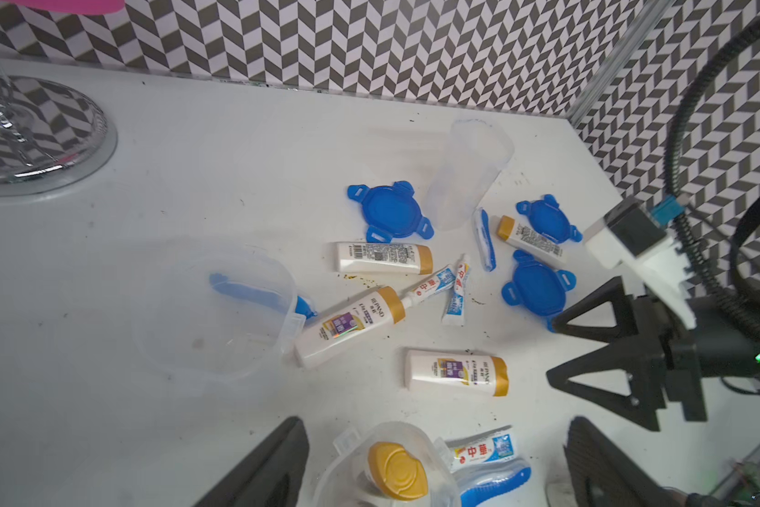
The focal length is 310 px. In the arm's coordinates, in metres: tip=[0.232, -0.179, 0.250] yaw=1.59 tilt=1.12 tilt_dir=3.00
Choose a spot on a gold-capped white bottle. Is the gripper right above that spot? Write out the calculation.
Gold-capped white bottle: pixel (396, 472)
Where the gripper would land: (336, 468)
Gap right in the image ≈ 0.024 m
Gap up in the image ≈ -0.006 m
Image right, in the arm's axes = (cos(yaw), sin(yaw)) = (cos(1.59), sin(1.59)) = (-0.019, 1.000)
Image up, in the arm's axes = (-sin(yaw), cos(yaw)) = (-1.000, -0.019)
Move = gap right × image right + gap up × image up = 0.024 × (-0.019, 1.000) + (-0.006) × (-1.000, -0.019) = (0.006, 0.024) m
Target = tip + move = (0.232, -0.179) + (0.006, 0.024) = (0.238, -0.155) m
Distance to move = √(0.006² + 0.024²) = 0.025 m
Lined up (within 0.02 m)? 0.025 ≥ 0.02, so no
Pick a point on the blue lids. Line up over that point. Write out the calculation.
Blue lids: pixel (388, 211)
Where the gripper would land: (336, 468)
Gap right in the image ≈ 0.027 m
Gap up in the image ≈ 0.288 m
Image right, in the arm's axes = (cos(yaw), sin(yaw)) = (cos(1.59), sin(1.59)) = (-0.019, 1.000)
Image up, in the arm's axes = (-sin(yaw), cos(yaw)) = (-1.000, -0.019)
Move = gap right × image right + gap up × image up = 0.027 × (-0.019, 1.000) + 0.288 × (-1.000, -0.019) = (-0.289, 0.022) m
Target = tip + move = (0.232, -0.179) + (-0.289, 0.022) = (-0.057, -0.157) m
Distance to move = √((-0.289)² + 0.022²) = 0.290 m
Already lined up (within 0.02 m)? 0.290 ≥ 0.02, so no
